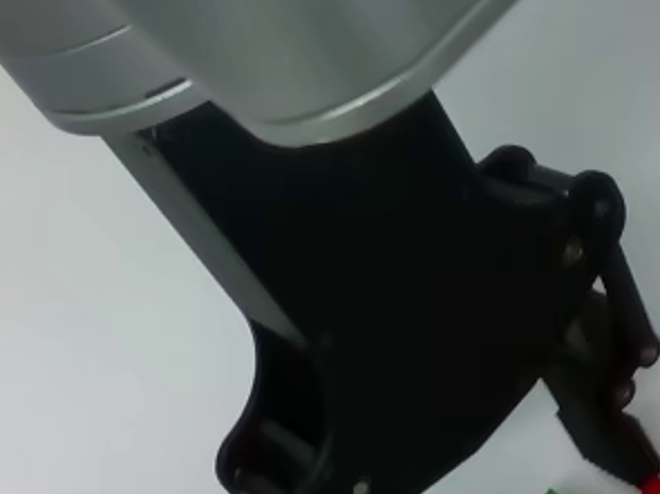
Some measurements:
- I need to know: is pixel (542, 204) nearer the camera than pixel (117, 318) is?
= yes
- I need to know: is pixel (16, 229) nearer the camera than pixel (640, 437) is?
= no
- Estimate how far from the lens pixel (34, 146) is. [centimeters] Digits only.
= 42.5
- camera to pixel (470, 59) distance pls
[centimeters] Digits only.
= 38.2
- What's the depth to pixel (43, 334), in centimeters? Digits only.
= 38.2
